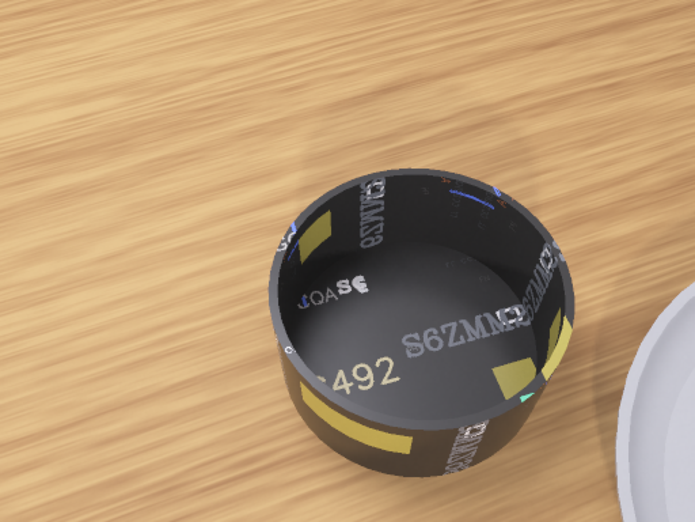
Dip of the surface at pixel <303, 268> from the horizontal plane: 89 deg
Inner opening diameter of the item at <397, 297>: 10 cm
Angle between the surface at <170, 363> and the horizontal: 0 deg
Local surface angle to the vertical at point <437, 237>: 1 deg
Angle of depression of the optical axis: 56 deg
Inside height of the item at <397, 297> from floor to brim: 4 cm
